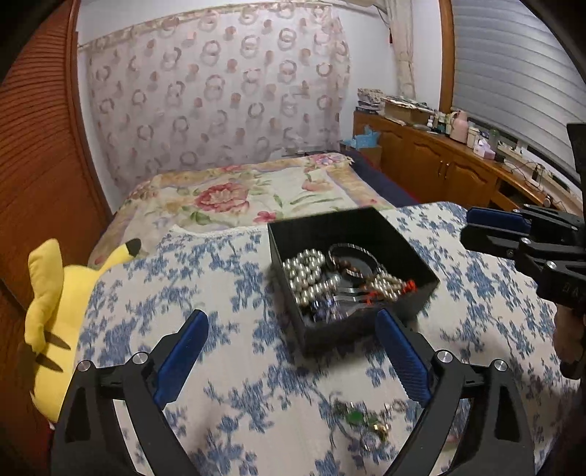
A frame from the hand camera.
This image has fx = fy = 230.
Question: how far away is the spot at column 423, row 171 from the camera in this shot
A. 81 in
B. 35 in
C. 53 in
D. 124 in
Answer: C

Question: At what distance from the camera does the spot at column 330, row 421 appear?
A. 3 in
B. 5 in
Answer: B

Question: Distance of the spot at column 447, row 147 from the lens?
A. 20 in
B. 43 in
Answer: B

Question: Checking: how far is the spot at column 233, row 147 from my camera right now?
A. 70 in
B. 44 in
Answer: A

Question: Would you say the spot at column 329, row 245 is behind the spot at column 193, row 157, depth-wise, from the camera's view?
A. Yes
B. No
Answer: B

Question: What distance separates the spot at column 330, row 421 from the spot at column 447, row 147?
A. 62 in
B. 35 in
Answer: A

